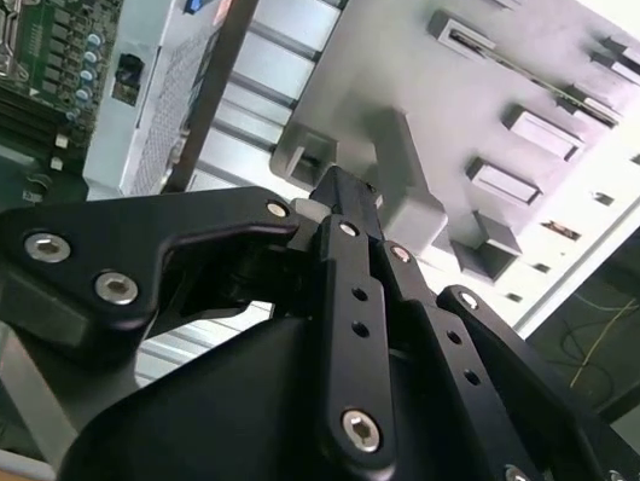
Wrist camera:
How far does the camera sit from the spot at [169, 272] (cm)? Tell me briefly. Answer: The camera sees the spot at [169, 272] at a depth of 9.4 cm.
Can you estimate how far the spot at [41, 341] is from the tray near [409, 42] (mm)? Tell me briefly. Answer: The distance from the tray near [409, 42] to the spot at [41, 341] is 312 mm.
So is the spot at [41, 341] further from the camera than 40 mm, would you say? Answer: yep
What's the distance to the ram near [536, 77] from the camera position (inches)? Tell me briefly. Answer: The distance from the camera to the ram near [536, 77] is 13.1 in.
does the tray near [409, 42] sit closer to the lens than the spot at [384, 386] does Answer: nope
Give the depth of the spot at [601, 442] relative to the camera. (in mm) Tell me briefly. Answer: The camera is separated from the spot at [601, 442] by 91 mm.
